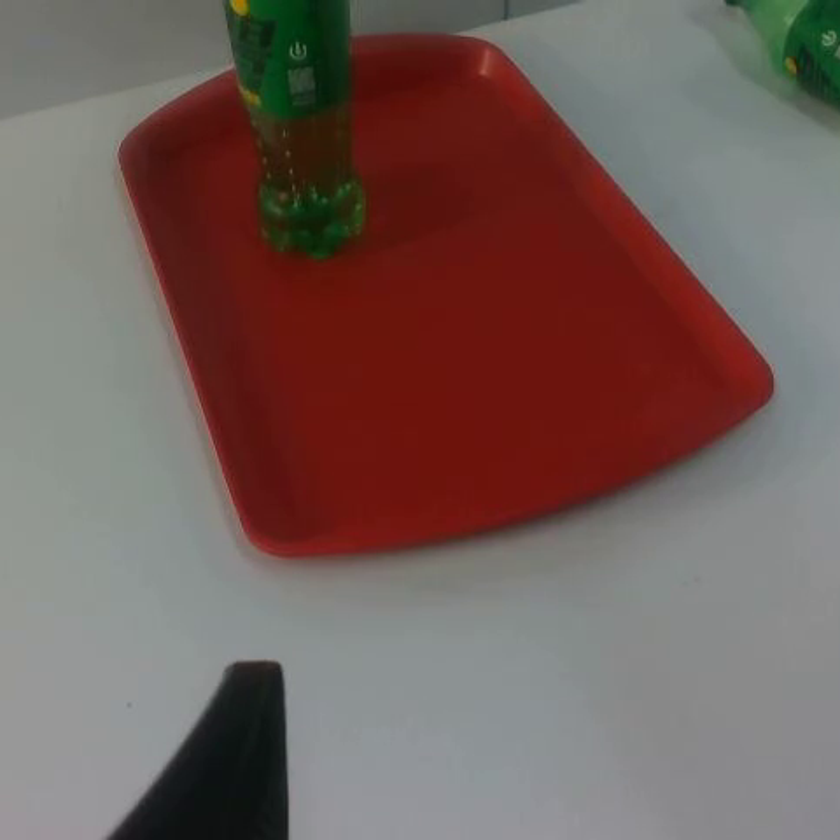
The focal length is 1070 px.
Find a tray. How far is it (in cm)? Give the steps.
Position in the image: (482, 387)
Endpoints: (185, 362), (636, 208)
Size in the image = sqrt((636 - 185)**2 + (362 - 208)**2) = 477 px
True size ~ 25.8 cm
Distance from the camera = focal length * true size / size in the image = 1070 * 25.8 / 477 = 57.9 cm
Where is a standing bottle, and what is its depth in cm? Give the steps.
Position in the image: (303, 123)
Endpoints: (252, 131), (351, 122)
Size in the image = sqrt((351 - 252)**2 + (131 - 122)**2) = 99 px
True size ~ 5.0 cm
Distance from the camera = focal length * true size / size in the image = 1070 * 5.0 / 99 = 54.0 cm
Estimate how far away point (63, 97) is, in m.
0.718
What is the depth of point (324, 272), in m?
0.589
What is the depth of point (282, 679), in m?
0.439
